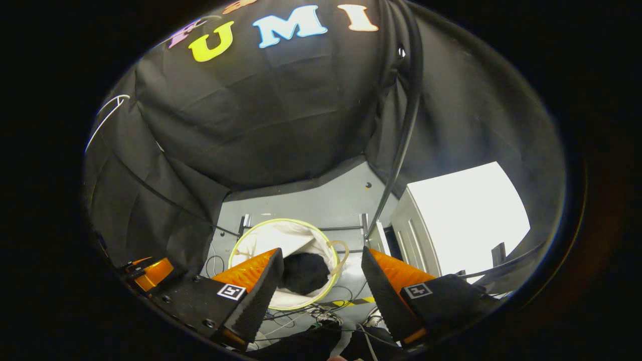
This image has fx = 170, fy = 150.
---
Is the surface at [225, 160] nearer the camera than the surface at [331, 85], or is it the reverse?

surface at [331, 85]

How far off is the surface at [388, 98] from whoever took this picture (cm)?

82.1

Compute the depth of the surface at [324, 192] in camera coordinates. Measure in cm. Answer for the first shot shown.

113.7

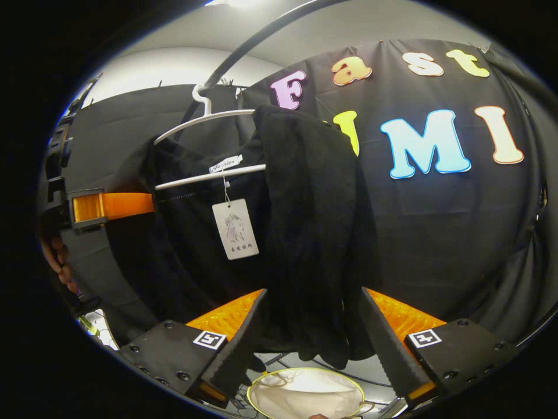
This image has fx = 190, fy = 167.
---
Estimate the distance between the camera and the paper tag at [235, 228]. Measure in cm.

25.7

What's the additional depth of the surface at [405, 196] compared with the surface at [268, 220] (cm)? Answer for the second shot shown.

36.6

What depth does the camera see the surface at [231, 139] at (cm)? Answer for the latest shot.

128.5

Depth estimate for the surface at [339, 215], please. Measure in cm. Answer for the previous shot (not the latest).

101.2

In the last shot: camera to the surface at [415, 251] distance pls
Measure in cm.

60.4

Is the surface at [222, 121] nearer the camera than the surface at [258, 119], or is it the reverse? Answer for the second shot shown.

surface at [258, 119]

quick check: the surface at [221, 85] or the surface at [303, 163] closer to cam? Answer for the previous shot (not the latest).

surface at [221, 85]

